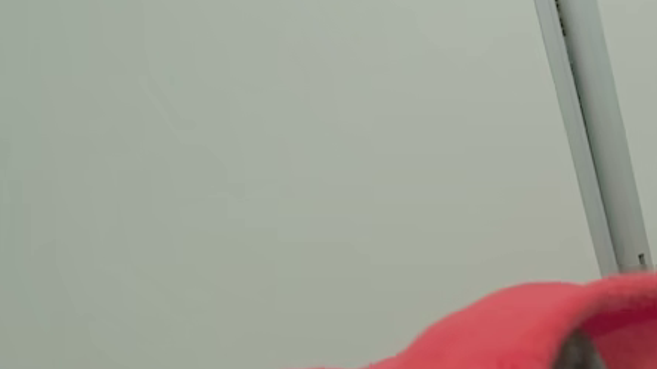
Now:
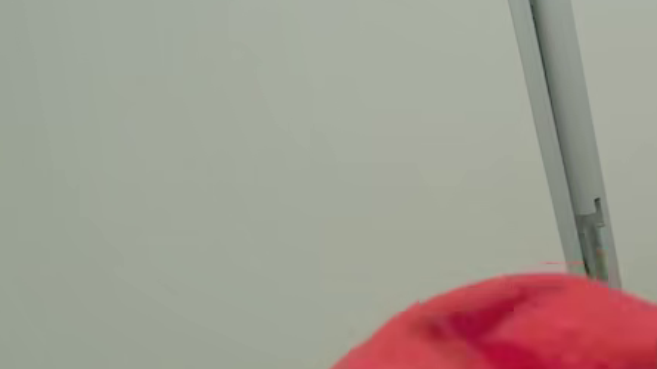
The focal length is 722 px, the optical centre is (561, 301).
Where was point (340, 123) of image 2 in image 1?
[391, 189]
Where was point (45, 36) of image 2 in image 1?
[116, 117]
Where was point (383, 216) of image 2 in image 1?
[432, 277]
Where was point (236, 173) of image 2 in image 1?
[293, 241]
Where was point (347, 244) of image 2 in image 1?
[398, 306]
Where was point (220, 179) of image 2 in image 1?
[278, 247]
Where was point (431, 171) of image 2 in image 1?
[479, 233]
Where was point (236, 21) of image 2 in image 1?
[294, 97]
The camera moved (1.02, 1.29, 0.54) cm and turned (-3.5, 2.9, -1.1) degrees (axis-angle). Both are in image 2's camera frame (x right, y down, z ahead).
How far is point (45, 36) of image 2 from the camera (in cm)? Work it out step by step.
Same point in image 1: (116, 117)
Lens distortion: too large to triangulate
Depth by eye ≈ 48.8 cm
